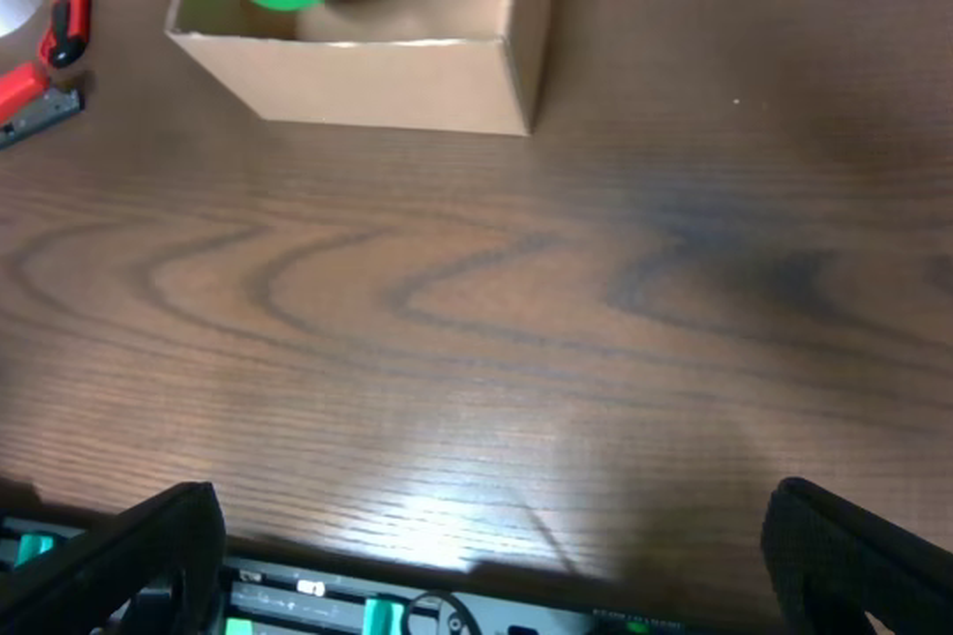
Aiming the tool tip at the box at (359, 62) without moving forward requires 7.0 cm to the left and 6.8 cm up.
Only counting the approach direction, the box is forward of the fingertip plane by 25.8 cm.
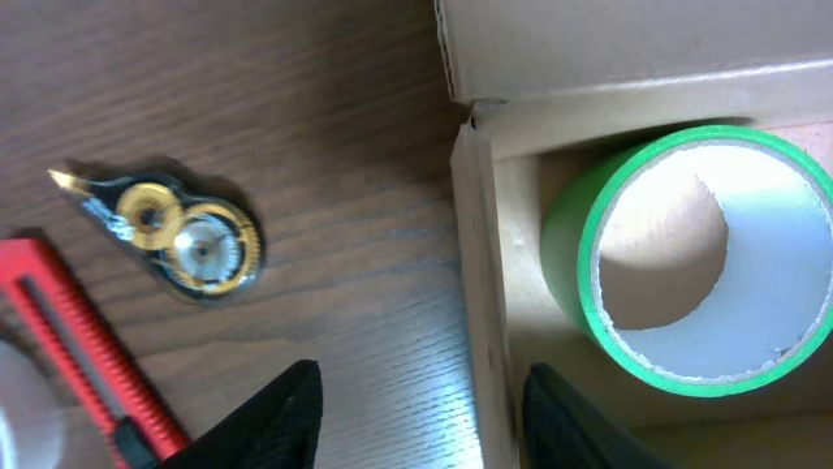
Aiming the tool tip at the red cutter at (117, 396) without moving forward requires 13.9 cm to the left and 8.1 cm down.
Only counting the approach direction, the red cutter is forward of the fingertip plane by 6.9 cm.
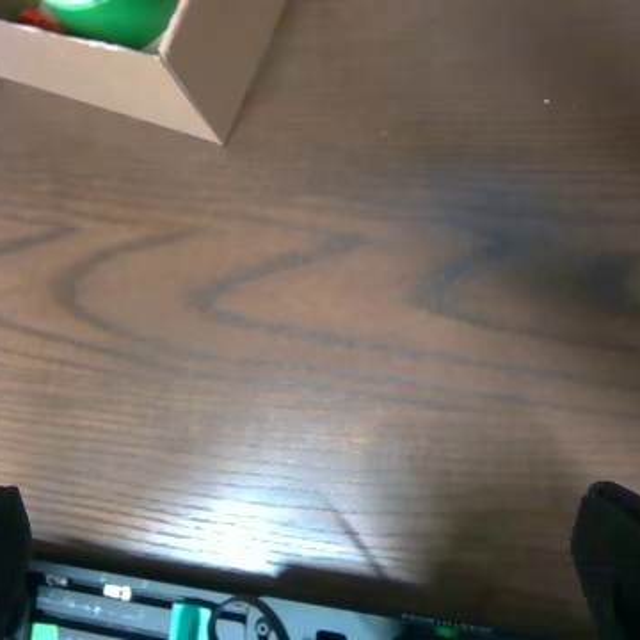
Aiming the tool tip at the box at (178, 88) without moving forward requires 6.6 cm to the left and 5.5 cm up.
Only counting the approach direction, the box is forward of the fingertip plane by 26.2 cm.
